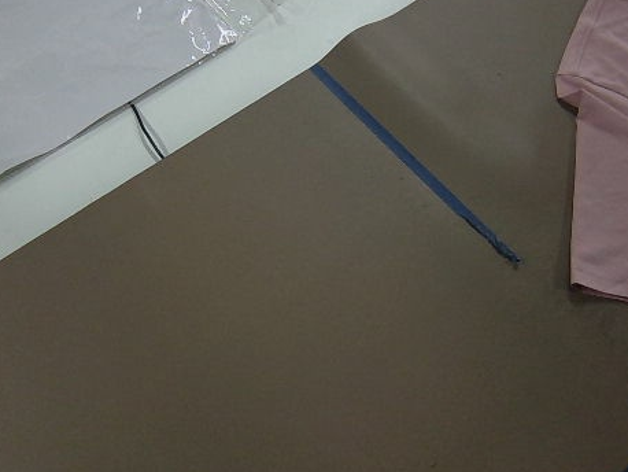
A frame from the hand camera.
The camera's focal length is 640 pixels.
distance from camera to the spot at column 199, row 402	454mm
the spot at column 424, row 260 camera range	492mm
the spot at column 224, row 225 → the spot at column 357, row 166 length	120mm
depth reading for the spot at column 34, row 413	457mm
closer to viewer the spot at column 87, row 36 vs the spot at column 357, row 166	The spot at column 357, row 166
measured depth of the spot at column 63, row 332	482mm
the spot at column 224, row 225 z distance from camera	514mm
